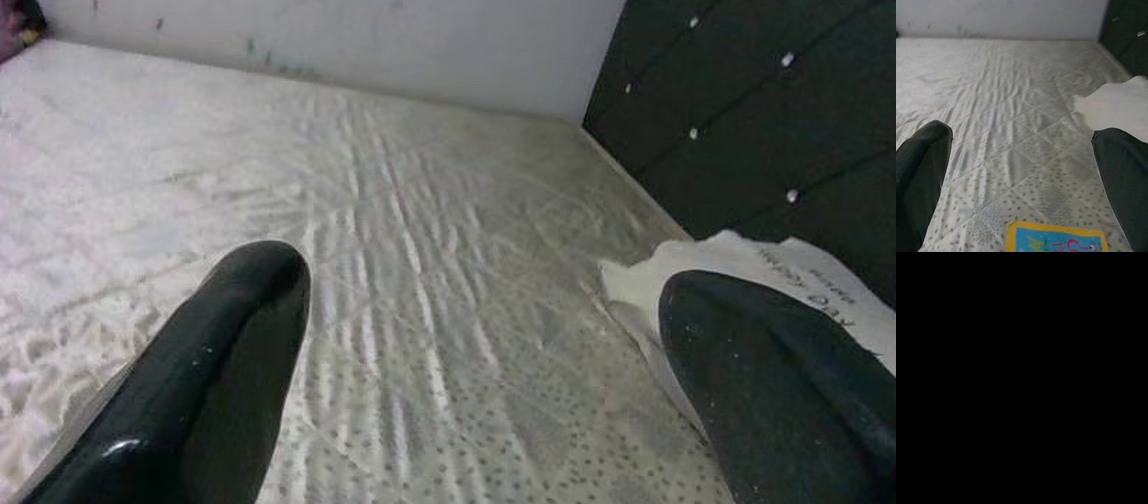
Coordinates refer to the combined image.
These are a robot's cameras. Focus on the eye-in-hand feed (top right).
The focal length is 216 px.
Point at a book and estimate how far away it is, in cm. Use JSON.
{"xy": [1057, 239], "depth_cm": 41.3}
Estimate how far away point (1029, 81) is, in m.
0.916
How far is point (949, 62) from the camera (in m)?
1.069
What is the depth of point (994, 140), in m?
0.631
